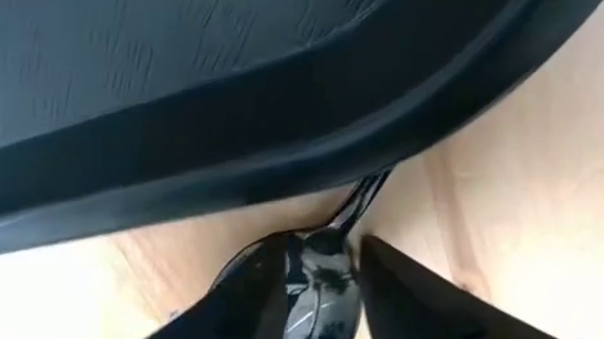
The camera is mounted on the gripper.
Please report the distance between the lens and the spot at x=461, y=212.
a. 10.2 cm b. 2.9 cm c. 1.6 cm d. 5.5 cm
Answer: a.
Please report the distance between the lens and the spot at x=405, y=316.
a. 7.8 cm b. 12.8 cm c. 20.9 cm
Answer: a.
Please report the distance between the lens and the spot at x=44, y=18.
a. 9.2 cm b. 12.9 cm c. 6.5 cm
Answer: a.
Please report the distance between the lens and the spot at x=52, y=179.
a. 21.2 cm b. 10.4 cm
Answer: b.
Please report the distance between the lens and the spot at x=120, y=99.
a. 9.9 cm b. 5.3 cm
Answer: a.
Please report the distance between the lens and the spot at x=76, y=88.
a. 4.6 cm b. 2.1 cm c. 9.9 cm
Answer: c.
